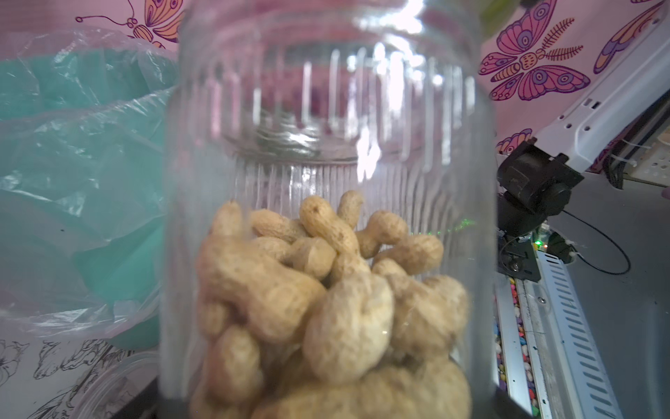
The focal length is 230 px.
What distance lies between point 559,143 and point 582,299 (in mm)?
225

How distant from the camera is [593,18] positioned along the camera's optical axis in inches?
18.80

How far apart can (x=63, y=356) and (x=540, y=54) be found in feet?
3.200

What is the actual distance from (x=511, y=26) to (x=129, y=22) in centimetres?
82.7

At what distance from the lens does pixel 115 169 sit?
148 mm

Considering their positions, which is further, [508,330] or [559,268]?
[559,268]

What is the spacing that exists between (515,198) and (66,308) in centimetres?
56.1

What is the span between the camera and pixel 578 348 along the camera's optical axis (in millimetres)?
307

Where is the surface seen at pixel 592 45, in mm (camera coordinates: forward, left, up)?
(499, -571, 316)

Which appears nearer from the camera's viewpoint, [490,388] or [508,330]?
[490,388]

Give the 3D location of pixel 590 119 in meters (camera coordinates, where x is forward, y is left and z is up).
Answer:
(0.301, -0.342, 0.103)

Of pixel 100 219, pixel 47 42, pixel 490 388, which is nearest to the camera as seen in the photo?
pixel 490 388

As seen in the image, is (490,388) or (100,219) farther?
(100,219)

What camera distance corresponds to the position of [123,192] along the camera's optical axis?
5.94 inches

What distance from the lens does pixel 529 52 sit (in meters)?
0.533

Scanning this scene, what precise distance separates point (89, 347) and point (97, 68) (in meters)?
0.320

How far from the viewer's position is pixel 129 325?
0.708 ft

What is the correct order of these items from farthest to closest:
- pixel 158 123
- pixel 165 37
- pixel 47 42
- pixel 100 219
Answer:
pixel 165 37
pixel 47 42
pixel 158 123
pixel 100 219

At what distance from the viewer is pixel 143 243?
203mm

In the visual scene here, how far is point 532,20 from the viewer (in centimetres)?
50.3

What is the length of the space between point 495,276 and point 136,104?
491 millimetres

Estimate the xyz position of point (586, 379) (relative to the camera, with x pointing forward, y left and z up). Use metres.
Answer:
(0.284, -0.317, -0.196)

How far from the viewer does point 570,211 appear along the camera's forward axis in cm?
48.7
